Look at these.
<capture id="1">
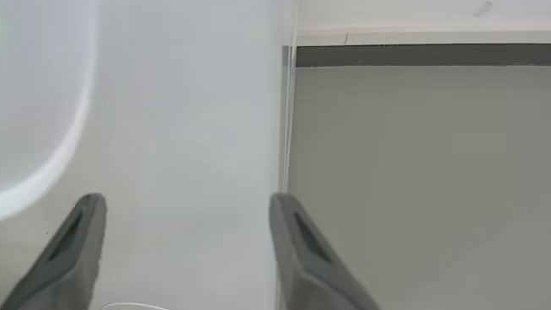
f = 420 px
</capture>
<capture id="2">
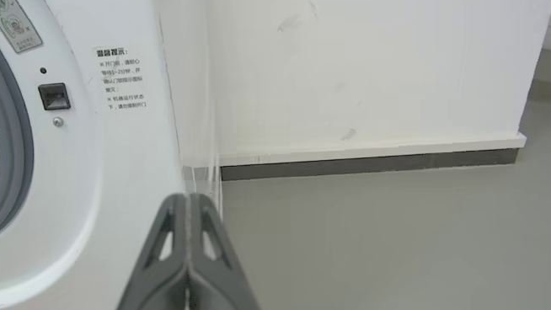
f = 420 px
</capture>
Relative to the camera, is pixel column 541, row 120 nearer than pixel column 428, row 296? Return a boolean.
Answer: false
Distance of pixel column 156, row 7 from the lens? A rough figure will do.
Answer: Approximately 0.28 m.
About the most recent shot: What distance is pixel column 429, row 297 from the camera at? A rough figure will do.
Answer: The depth is 0.76 m.
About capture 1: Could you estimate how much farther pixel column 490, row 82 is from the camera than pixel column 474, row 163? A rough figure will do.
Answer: My estimate is 0.14 m.
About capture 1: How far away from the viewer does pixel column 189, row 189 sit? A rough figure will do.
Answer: Approximately 0.23 m.
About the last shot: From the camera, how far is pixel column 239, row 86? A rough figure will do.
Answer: Approximately 0.95 m.
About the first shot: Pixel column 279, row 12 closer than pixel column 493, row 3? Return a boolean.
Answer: true
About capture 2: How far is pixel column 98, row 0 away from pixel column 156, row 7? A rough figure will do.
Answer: Just about 0.04 m.
